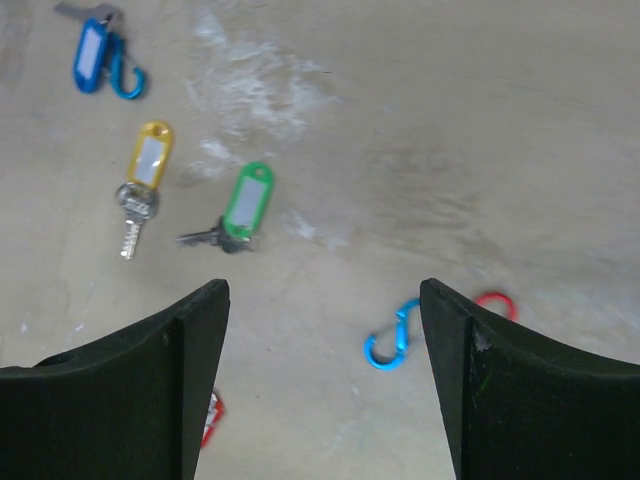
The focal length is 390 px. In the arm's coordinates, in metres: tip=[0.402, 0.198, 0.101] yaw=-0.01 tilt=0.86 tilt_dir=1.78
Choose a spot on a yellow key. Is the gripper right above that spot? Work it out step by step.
Yellow key: at (154, 144)
Going straight down, the gripper lands at: (361, 262)
Gap right in the picture ≈ -0.135 m
Gap up in the picture ≈ 0.076 m
Picture right, in the arm's axes = (cos(yaw), sin(yaw)) = (cos(-0.01), sin(-0.01)) = (1.000, -0.010)
Picture up, in the arm's axes = (-sin(yaw), cos(yaw)) = (0.010, 1.000)
Move = gap right × picture right + gap up × picture up = -0.135 × (1.000, -0.010) + 0.076 × (0.010, 1.000) = (-0.134, 0.077) m
Target = tip + move = (0.402, 0.198) + (-0.134, 0.077) = (0.268, 0.275) m
Distance to move = √((-0.134)² + 0.077²) = 0.155 m
Lined up (within 0.02 m)? 0.155 ≥ 0.02, so no
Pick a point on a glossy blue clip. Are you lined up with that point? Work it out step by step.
Glossy blue clip: at (403, 312)
Going straight down, the gripper lands at: (361, 262)
Gap right in the picture ≈ 0.024 m
Gap up in the picture ≈ -0.029 m
Picture right, in the arm's axes = (cos(yaw), sin(yaw)) = (cos(-0.01), sin(-0.01)) = (1.000, -0.010)
Picture up, in the arm's axes = (-sin(yaw), cos(yaw)) = (0.010, 1.000)
Move = gap right × picture right + gap up × picture up = 0.024 × (1.000, -0.010) + (-0.029) × (0.010, 1.000) = (0.024, -0.029) m
Target = tip + move = (0.402, 0.198) + (0.024, -0.029) = (0.426, 0.169) m
Distance to move = √(0.024² + (-0.029)²) = 0.038 m
Lined up (within 0.02 m)? 0.038 ≥ 0.02, so no
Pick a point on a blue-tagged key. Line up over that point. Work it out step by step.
Blue-tagged key: at (92, 45)
Going straight down, the gripper lands at: (361, 262)
Gap right in the picture ≈ -0.169 m
Gap up in the picture ≈ 0.138 m
Picture right, in the arm's axes = (cos(yaw), sin(yaw)) = (cos(-0.01), sin(-0.01)) = (1.000, -0.010)
Picture up, in the arm's axes = (-sin(yaw), cos(yaw)) = (0.010, 1.000)
Move = gap right × picture right + gap up × picture up = -0.169 × (1.000, -0.010) + 0.138 × (0.010, 1.000) = (-0.168, 0.140) m
Target = tip + move = (0.402, 0.198) + (-0.168, 0.140) = (0.234, 0.338) m
Distance to move = √((-0.168)² + 0.140²) = 0.219 m
Lined up already (within 0.02 m)? 0.219 ≥ 0.02, so no
